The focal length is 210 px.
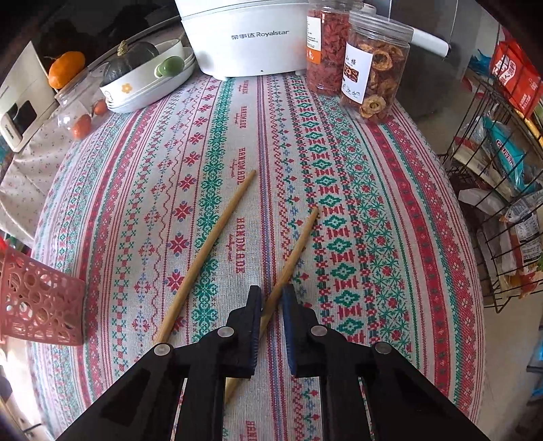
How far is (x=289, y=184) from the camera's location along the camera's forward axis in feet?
0.514

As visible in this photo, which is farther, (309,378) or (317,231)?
(317,231)

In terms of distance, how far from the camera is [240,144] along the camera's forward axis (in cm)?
17.8

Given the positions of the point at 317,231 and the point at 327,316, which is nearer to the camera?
the point at 327,316

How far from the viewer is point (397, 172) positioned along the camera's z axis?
0.504 feet

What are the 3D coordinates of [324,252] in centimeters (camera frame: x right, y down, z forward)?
(3.4, 0.9, 13.5)

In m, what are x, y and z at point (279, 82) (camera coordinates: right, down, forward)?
(0.009, -0.201, 0.215)

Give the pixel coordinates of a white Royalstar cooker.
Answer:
(244, 37)

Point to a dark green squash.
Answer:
(129, 57)

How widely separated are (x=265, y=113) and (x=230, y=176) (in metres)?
0.090

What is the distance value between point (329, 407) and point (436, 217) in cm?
16.3

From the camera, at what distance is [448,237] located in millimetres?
125

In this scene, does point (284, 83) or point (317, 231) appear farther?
point (284, 83)

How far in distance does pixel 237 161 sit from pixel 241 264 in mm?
92

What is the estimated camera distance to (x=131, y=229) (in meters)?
0.156

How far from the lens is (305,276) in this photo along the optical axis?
0.427 ft

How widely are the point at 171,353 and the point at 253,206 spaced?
114 mm

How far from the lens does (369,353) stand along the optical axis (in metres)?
0.066

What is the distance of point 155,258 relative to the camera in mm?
143

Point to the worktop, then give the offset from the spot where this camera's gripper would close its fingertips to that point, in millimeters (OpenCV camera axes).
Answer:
[390,211], offset (88, -57, 11)
